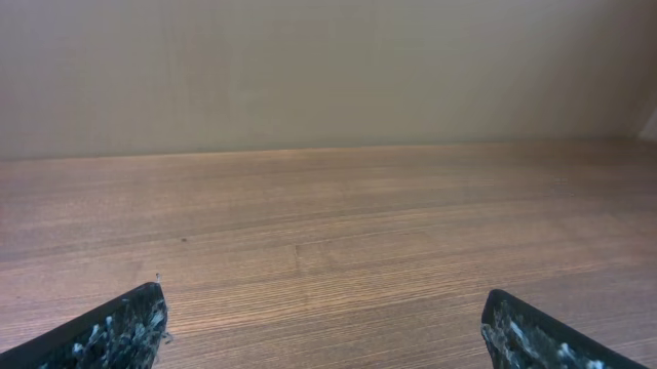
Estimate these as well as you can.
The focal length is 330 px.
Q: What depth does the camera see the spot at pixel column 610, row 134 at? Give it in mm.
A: approx. 844 millimetres
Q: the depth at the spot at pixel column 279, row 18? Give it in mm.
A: approx. 534 millimetres
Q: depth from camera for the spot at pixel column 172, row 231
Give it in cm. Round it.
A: approx. 40 centimetres
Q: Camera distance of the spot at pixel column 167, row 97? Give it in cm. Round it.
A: approx. 55 centimetres
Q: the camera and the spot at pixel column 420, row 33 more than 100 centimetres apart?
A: no
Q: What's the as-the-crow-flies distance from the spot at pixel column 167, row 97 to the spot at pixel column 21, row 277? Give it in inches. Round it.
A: approx. 13 inches
